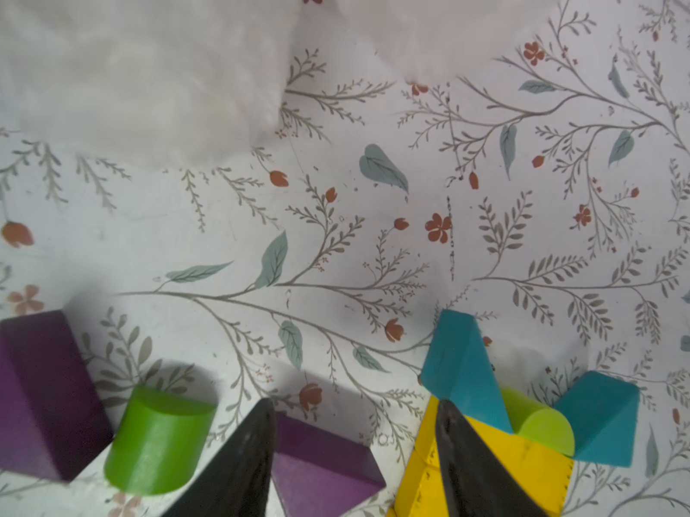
- What's the horizontal offset of the lime cylinder at x=541, y=420 from the tool tip in this view?
- Right 9.1 cm
- In the camera's picture, would you move the gripper up or down to point at the lime cylinder at x=541, y=420?
- Down
- After going 7.3 cm forward, am I still short of the lime cylinder at x=541, y=420? Yes or no?
- No
